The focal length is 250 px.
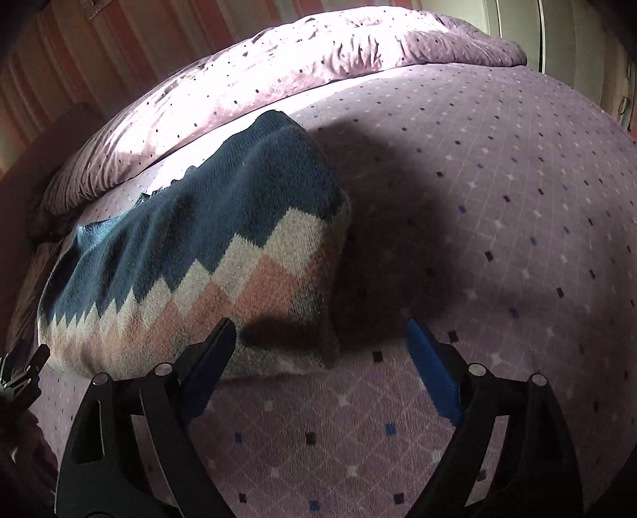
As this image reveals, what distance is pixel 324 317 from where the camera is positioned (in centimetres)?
12.3

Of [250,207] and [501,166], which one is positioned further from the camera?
[501,166]

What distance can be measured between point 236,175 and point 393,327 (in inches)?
7.39

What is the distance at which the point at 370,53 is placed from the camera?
1.373ft

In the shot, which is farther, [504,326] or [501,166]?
[501,166]

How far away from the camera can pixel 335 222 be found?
144 millimetres

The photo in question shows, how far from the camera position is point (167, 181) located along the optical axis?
0.39 metres

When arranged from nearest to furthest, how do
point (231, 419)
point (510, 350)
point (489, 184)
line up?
1. point (510, 350)
2. point (231, 419)
3. point (489, 184)

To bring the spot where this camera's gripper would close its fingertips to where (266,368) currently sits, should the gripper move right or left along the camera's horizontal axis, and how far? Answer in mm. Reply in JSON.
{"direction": "left", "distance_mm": 30}

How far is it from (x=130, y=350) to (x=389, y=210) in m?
0.25

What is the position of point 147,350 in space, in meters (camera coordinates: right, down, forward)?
(-0.129, 0.071, 0.141)

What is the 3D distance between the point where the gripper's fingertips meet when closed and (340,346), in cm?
4.2

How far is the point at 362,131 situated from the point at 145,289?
0.31 m

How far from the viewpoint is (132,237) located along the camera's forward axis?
24.6cm

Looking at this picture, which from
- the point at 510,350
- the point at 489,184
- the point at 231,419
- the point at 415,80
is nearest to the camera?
the point at 510,350

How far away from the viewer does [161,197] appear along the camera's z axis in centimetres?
26.3

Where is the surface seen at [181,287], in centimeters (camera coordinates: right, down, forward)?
(-10.3, 2.5, 16.5)

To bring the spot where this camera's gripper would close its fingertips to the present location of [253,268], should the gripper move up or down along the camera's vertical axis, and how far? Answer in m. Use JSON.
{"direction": "up", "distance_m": 0.028}

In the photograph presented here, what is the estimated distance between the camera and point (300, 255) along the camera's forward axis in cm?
13.5

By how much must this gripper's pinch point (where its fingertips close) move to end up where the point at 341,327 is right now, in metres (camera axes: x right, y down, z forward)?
(0.015, 0.014, 0.038)

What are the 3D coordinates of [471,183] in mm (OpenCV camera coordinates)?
(148, -69, 199)

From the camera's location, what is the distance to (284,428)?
0.438ft

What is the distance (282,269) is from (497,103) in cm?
42.7

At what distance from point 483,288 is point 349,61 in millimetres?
541

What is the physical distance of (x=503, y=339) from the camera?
0.403ft

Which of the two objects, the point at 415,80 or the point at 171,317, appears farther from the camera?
the point at 415,80

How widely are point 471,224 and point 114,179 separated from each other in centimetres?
82.5
